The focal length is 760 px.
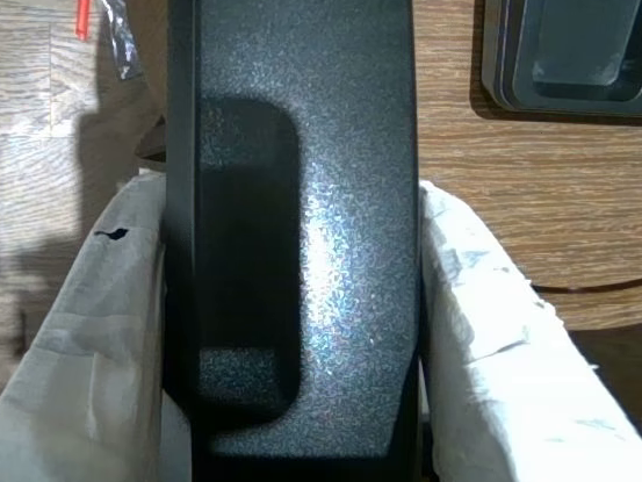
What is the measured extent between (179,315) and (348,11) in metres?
0.04

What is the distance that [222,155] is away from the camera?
0.10 metres

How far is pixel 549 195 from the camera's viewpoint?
0.37m

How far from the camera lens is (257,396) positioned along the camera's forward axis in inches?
3.65

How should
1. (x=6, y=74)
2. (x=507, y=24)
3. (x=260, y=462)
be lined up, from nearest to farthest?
(x=260, y=462) → (x=507, y=24) → (x=6, y=74)

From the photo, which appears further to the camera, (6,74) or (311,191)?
(6,74)

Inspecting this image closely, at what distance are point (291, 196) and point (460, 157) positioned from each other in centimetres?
27.3

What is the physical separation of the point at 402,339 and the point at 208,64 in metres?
0.04

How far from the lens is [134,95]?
86.1 cm

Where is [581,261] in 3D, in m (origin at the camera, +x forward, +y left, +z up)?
(0.384, -0.124, -0.010)

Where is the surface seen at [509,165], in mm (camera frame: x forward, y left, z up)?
(363, -86, 35)

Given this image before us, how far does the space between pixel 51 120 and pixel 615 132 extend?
64.5 cm

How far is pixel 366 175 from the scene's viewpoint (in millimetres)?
98

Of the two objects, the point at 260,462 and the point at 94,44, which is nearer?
the point at 260,462

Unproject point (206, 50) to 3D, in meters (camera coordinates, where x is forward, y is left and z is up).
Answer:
(0.095, 0.015, 0.024)

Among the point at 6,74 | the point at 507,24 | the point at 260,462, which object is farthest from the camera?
the point at 6,74

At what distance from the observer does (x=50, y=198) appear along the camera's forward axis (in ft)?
2.77

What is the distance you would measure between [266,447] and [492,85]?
270 mm

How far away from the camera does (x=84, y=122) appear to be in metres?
0.84

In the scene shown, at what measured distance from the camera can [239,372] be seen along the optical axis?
9.3cm

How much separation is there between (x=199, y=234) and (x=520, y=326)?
0.128 feet

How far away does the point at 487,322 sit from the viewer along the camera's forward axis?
0.277 ft

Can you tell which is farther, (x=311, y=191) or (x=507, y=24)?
(x=507, y=24)
